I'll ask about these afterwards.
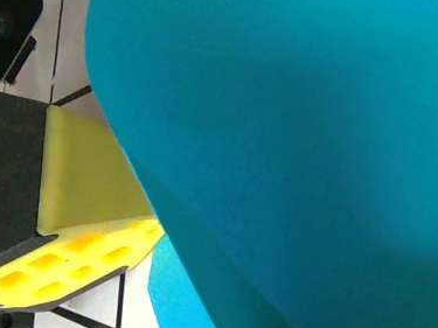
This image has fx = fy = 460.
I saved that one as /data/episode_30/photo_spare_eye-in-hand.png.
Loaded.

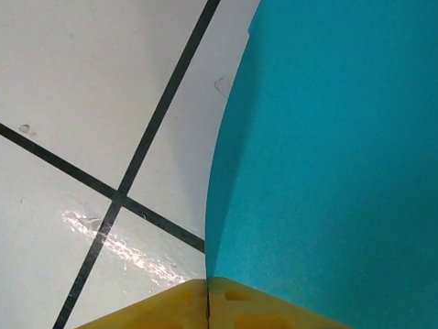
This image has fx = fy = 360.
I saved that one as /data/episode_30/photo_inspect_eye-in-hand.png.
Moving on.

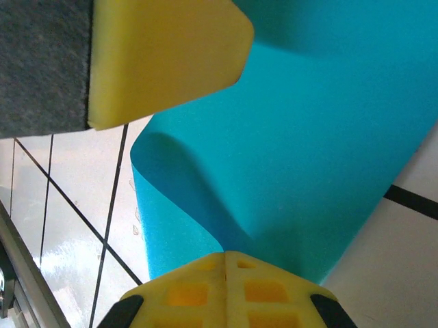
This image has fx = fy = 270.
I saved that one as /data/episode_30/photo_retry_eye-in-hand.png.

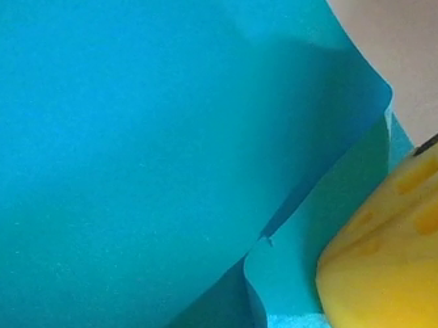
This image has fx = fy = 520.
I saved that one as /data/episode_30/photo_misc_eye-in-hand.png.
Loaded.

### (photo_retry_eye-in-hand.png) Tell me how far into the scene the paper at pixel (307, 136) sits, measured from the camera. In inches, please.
3.2 inches

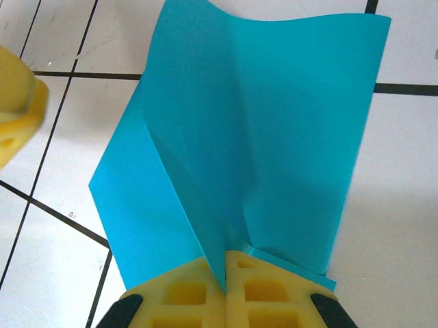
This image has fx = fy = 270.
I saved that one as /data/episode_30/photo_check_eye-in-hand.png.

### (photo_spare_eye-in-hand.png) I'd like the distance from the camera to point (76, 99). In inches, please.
9.0 inches

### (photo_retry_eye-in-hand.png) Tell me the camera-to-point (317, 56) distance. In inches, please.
3.1 inches

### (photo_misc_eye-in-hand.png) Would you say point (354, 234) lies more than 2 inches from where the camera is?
Yes

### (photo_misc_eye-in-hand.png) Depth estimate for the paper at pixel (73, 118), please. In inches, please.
3.4 inches

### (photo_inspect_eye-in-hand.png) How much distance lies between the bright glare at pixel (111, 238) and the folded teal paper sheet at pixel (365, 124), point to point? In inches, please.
3.6 inches

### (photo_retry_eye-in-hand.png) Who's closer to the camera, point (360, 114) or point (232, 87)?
Point (360, 114)

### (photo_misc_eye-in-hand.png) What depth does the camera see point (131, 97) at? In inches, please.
3.6 inches

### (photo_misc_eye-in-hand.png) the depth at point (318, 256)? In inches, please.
4.2 inches

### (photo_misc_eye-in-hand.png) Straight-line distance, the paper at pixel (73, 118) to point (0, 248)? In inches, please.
0.9 inches

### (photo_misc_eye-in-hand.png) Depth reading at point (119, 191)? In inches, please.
3.5 inches

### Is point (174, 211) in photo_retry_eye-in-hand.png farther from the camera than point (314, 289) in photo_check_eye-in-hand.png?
Yes

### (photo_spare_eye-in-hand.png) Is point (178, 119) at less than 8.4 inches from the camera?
Yes

